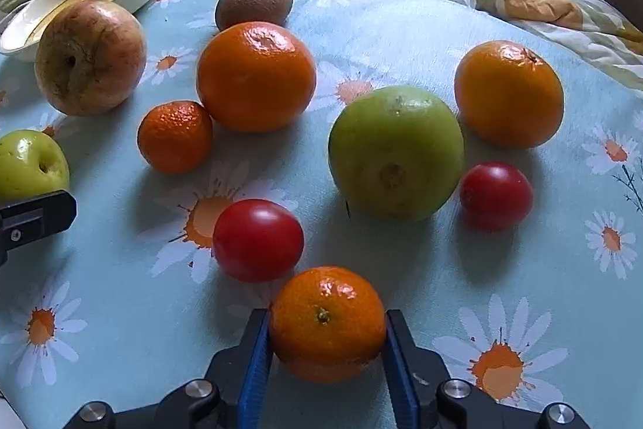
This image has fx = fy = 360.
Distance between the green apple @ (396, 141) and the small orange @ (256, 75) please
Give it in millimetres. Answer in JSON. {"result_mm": 68}
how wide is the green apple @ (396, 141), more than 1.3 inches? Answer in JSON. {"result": true}
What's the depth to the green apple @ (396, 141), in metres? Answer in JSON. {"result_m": 0.115}
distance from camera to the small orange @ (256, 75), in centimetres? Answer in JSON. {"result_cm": 13.9}
